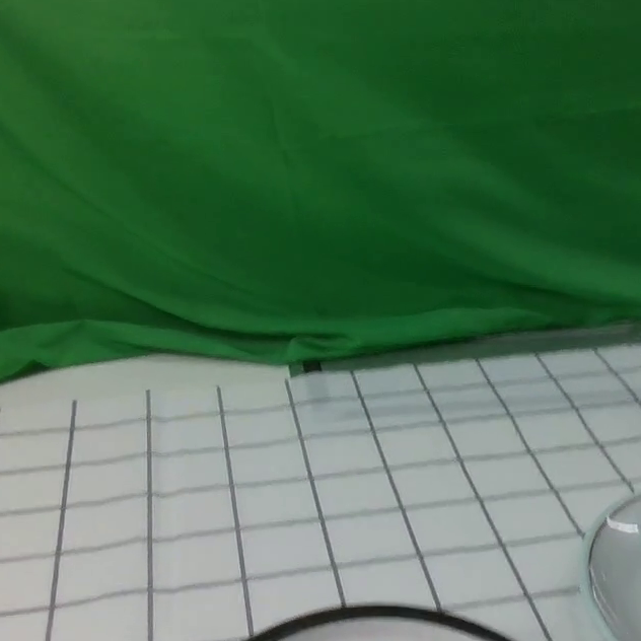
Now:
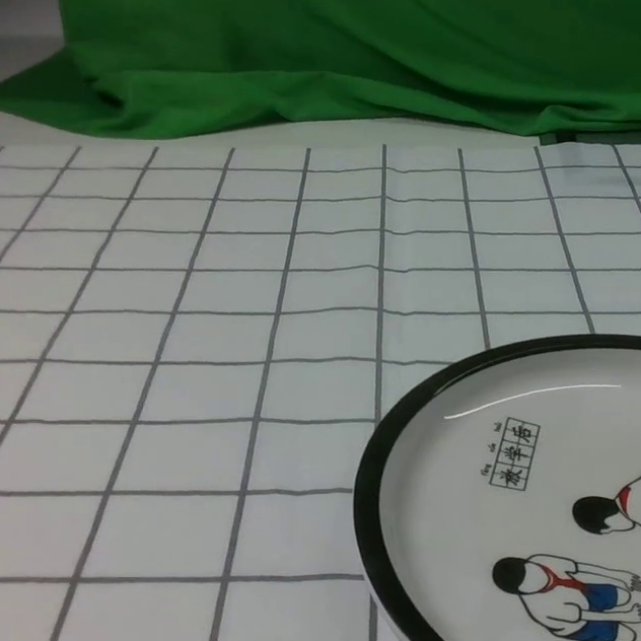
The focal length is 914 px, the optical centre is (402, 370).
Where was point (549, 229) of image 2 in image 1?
[300, 474]
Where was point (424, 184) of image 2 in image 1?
[187, 433]
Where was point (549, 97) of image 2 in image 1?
[293, 330]
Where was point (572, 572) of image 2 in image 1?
out of view
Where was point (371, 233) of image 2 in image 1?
[139, 498]
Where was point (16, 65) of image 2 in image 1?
out of view
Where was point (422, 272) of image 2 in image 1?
[188, 538]
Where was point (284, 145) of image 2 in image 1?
[50, 399]
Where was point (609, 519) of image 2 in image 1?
out of view
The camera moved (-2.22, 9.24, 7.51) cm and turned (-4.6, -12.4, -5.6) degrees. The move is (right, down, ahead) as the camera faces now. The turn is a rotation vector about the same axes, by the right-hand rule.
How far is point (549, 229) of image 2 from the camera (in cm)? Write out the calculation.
In image 1: (300, 474)
Lens distortion: small
With the camera's turn undone = (300, 474) rotated by (4.6, 12.4, 5.6) degrees = (492, 399)
Shift in y = 399 - 229 = 170 px
Pixels from centre = 399 - 370 = 29 px
Depth = (focal length × move down - pixels from centre × move ahead) / shift = (914 × 9.24 - 29 × 7.51) / 170 = (8445.36 - 217.79) / 170 = 8227.57 / 170 = 48.4 cm
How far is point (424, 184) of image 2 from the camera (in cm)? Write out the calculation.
In image 1: (187, 433)
Lens distortion: small
With the camera's turn undone = (187, 433) rotated by (4.6, 12.4, 5.6) degrees = (387, 348)
Shift in y = 348 - 184 = 164 px
Pixels from centre = 348 - 370 = -22 px
Depth = (focal length × move down - pixels from centre × move ahead) / shift = (914 × 9.24 - (-22) × 7.51) / 164 = (8445.36 - (-165.22)) / 164 = 8610.58 / 164 = 52.5 cm
